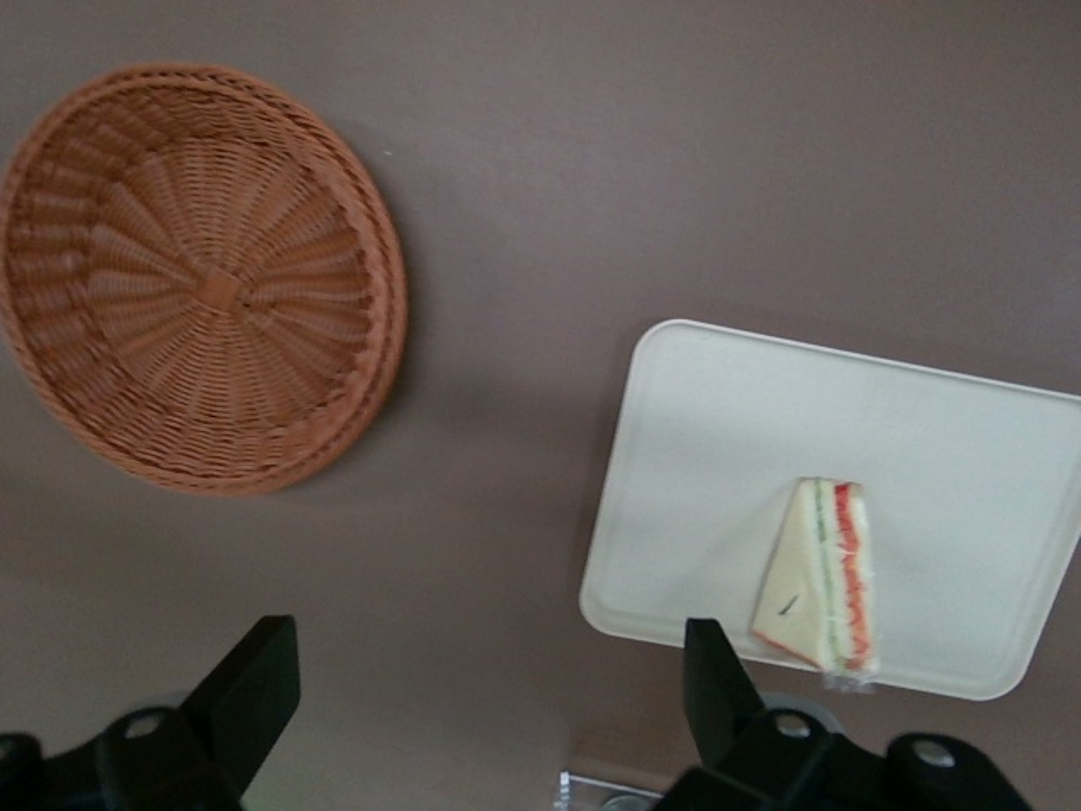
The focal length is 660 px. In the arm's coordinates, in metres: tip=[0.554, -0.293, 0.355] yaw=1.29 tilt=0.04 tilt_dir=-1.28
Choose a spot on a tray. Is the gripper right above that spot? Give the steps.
Tray: at (710, 457)
Where the gripper would land: (543, 396)
Error right in the image ≈ 0.131 m
Error up in the image ≈ -0.050 m
Image right, in the arm's axes = (cos(yaw), sin(yaw)) = (cos(1.29), sin(1.29)) = (0.277, 0.961)
Image up, in the arm's axes = (-sin(yaw), cos(yaw)) = (-0.961, 0.277)
Move = error right · image right + error up · image up = 0.131 · (0.277, 0.961) + (-0.050) · (-0.961, 0.277) = (0.084, 0.112) m
Goal = tip + move = (0.554, -0.293) + (0.084, 0.112) = (0.638, -0.181) m
Distance to move = √(0.084² + 0.112²) = 0.140 m
Lined up (within 0.02 m)? 0.140 ≥ 0.02, so no
